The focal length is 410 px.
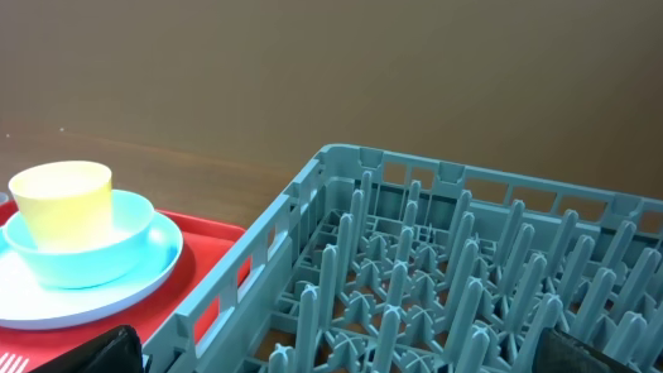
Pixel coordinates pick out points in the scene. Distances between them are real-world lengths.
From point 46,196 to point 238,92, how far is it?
33.5 cm

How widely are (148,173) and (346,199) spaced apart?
30.7 cm

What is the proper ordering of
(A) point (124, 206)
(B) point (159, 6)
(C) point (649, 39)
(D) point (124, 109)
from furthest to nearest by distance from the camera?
(D) point (124, 109), (B) point (159, 6), (C) point (649, 39), (A) point (124, 206)

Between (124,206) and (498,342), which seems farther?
(124,206)

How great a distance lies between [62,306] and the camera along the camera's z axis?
0.340m

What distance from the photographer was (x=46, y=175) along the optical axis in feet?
1.226

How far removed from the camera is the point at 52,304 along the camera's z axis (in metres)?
0.342

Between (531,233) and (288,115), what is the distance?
1.294ft

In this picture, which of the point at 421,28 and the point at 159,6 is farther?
the point at 159,6

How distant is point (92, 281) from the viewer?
1.164 feet

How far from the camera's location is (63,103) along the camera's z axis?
2.332ft

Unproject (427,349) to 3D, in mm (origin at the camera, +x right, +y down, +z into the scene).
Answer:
(79, 134, 331)

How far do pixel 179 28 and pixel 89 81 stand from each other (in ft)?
0.647

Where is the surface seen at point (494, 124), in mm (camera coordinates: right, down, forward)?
(231, -87, 576)

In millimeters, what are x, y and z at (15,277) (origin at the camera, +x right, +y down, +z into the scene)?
(-283, 82, 366)

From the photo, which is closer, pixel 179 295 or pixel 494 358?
pixel 494 358

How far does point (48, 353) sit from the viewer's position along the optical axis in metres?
0.302

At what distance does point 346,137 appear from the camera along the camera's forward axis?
62.9cm

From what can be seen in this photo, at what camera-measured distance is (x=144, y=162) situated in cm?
64.1

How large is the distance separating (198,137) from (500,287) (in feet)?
1.676

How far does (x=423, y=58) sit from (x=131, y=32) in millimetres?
444

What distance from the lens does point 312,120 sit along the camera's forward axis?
2.066 feet

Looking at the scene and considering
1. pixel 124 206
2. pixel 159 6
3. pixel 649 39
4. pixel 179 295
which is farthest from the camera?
pixel 159 6
